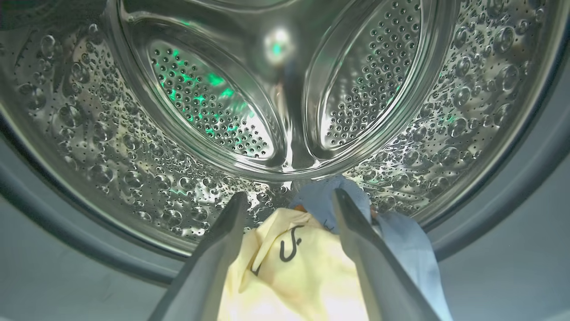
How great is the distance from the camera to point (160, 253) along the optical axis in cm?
19.9

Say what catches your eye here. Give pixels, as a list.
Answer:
- grey gasket (512,191)
